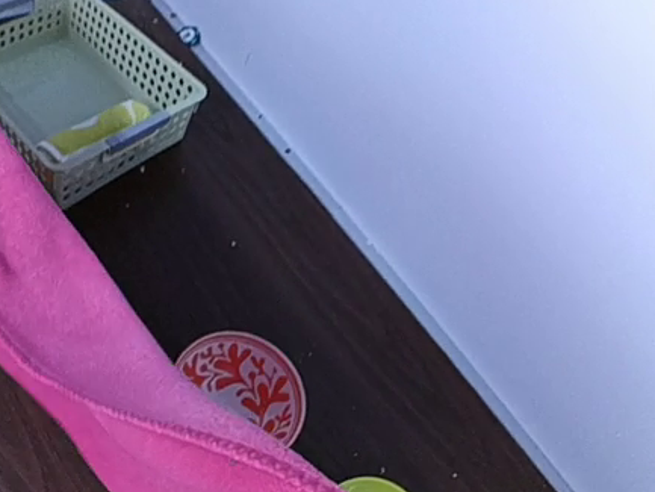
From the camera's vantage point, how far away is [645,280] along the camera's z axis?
41.7 centimetres

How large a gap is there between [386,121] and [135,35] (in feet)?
1.055

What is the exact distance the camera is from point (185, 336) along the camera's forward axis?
1.524 ft

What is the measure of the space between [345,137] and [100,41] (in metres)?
0.350

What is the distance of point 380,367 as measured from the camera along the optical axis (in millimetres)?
531

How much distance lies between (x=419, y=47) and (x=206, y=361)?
0.372 metres

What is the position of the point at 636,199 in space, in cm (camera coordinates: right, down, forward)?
(27.5, -4.5, 40.1)

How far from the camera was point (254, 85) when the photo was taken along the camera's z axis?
2.288 ft

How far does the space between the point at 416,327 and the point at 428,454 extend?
0.492ft

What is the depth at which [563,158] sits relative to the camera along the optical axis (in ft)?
1.443

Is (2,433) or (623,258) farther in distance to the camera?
(623,258)

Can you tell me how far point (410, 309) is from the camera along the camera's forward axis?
612mm

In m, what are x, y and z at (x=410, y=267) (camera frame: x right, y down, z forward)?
(0.101, 0.025, 0.616)

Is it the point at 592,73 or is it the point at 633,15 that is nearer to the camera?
the point at 633,15

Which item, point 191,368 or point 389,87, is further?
point 389,87

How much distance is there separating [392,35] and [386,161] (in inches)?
5.72

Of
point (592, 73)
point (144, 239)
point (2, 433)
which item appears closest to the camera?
point (2, 433)

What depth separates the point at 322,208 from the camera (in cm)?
62.7

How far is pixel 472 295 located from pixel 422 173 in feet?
0.492

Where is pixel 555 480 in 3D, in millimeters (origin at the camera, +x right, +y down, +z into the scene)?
(276, 284, 535)

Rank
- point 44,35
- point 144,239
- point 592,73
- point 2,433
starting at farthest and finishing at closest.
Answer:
point 44,35 > point 144,239 > point 592,73 > point 2,433

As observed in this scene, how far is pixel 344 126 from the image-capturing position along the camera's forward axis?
24.05 inches

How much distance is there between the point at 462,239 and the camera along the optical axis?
552 millimetres
